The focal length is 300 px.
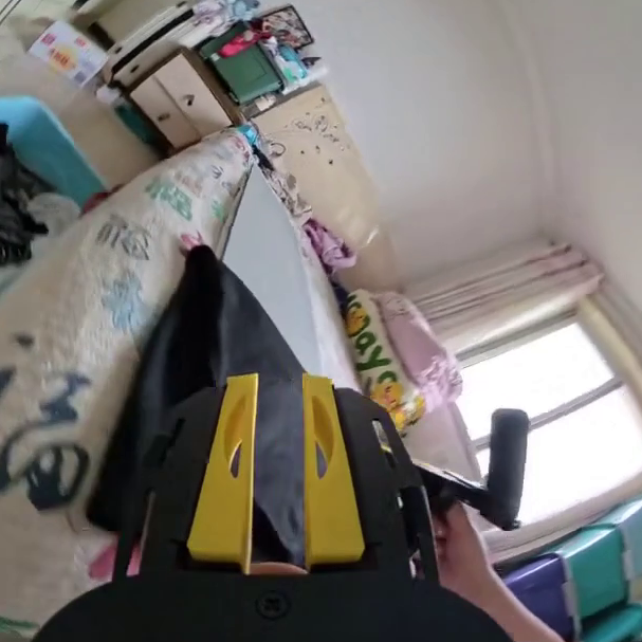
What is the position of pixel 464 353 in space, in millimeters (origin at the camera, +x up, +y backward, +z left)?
(-300, -2986, -1537)

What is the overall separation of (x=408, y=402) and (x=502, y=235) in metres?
2.630

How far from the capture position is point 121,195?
41.6 centimetres

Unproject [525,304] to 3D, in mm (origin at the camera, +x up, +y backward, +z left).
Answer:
(246, -2712, -2099)

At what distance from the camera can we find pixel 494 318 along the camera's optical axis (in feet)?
9.051

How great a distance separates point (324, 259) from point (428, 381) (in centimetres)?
139.4

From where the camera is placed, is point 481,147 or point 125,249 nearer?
point 125,249

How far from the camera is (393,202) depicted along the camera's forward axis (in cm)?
293.4

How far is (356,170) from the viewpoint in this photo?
266.9cm

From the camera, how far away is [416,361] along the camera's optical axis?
1998mm

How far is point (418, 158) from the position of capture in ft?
8.817

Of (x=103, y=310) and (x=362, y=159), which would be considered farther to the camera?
(x=362, y=159)

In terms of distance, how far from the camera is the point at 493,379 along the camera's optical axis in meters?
2.786

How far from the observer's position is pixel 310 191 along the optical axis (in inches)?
103.17

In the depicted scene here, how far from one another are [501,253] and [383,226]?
5.314 ft

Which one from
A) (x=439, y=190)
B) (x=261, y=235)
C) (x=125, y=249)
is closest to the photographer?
(x=125, y=249)

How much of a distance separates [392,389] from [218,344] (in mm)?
1756

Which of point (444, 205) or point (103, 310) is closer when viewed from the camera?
point (103, 310)

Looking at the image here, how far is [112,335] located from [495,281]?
3.548m

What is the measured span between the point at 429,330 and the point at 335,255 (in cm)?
106.9

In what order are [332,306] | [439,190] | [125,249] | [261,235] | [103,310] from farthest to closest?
1. [439,190]
2. [332,306]
3. [261,235]
4. [125,249]
5. [103,310]

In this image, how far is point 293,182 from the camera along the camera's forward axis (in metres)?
2.238

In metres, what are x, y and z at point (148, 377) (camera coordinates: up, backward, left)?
(-0.051, -0.256, 0.169)
